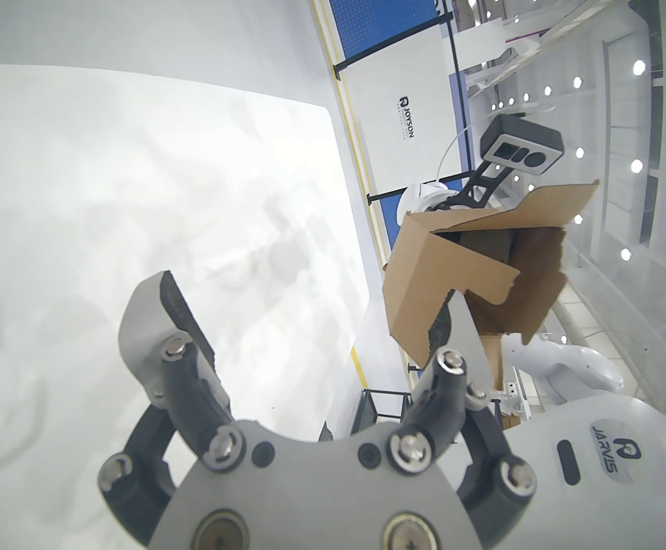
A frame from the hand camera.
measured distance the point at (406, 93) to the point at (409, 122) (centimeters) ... 28
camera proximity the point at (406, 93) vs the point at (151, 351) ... point at (151, 351)
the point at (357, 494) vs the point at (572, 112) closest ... point at (357, 494)
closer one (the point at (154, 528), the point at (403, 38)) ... point at (154, 528)
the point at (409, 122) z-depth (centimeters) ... 259
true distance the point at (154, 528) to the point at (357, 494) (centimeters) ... 5
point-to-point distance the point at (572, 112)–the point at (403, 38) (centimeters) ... 369
